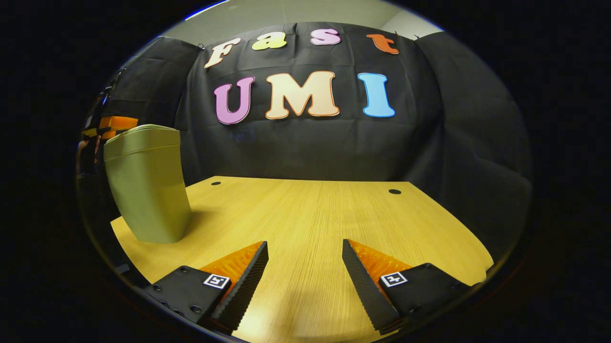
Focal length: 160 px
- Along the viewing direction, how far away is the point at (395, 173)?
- 68.0 cm or so.
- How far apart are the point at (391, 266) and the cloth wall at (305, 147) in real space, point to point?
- Looks like 69.2 cm.
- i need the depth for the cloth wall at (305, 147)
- Maybe 73.0 cm.
